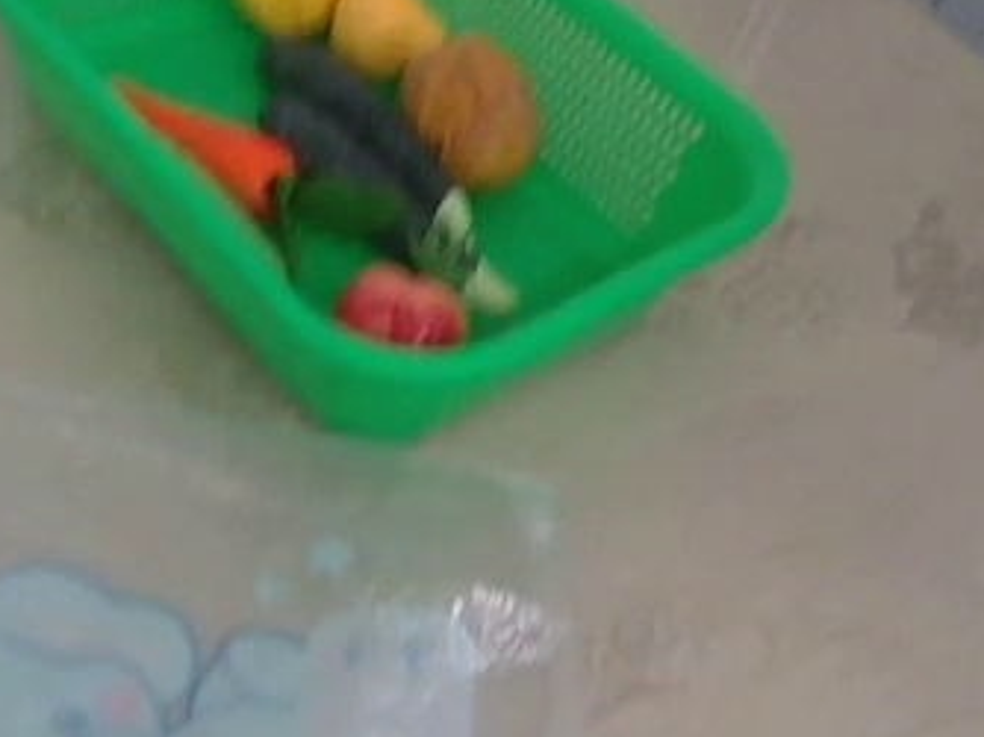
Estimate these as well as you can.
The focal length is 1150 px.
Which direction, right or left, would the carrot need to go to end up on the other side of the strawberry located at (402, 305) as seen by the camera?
Right
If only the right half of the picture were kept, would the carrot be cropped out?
Yes
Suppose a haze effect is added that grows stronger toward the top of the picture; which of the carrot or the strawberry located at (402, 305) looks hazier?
The carrot
